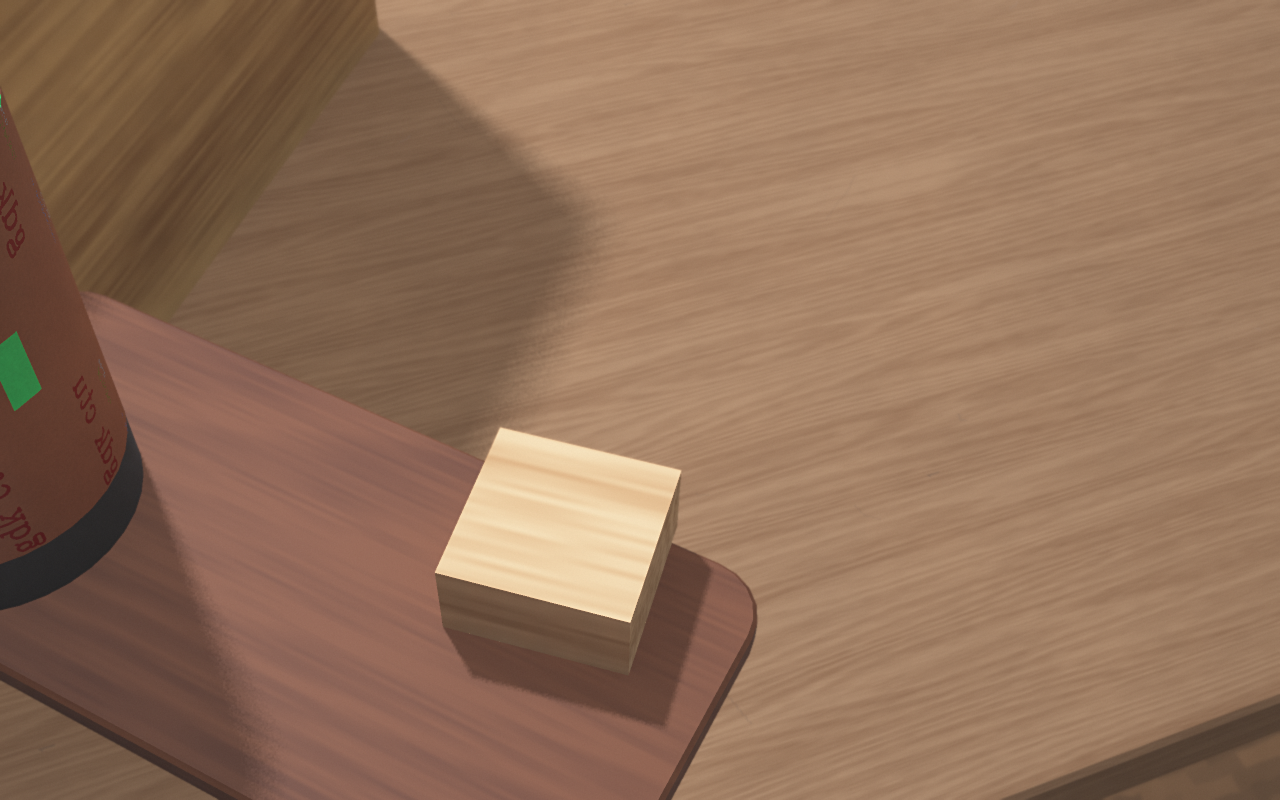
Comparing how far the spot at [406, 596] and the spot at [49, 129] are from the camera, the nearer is the spot at [406, 596].
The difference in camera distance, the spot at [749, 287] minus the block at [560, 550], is 27.9 centimeters.
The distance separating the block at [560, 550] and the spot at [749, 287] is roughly 29.4 centimeters.
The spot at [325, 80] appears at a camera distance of 62.5 centimeters.
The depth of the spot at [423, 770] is 27.7 centimeters.
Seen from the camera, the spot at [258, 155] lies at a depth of 58.3 centimeters.
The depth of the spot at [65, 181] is 46.2 centimeters.
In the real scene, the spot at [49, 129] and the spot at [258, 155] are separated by 14.0 centimeters, point to point.
